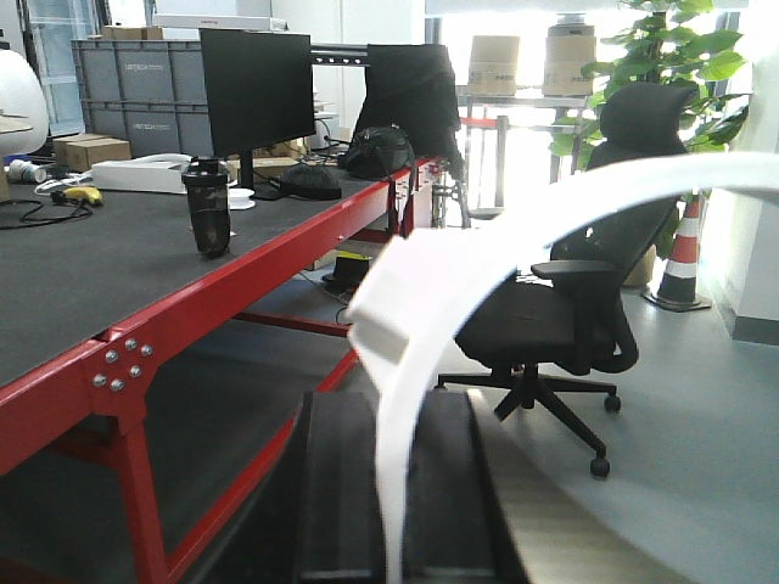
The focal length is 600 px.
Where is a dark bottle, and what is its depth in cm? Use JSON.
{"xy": [203, 177], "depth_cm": 117.0}
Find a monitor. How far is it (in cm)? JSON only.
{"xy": [258, 73], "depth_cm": 162.9}
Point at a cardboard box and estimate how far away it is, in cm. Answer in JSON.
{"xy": [85, 152], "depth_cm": 201.2}
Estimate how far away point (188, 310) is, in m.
1.070
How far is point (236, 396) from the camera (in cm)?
215.1
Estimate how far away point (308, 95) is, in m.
1.902
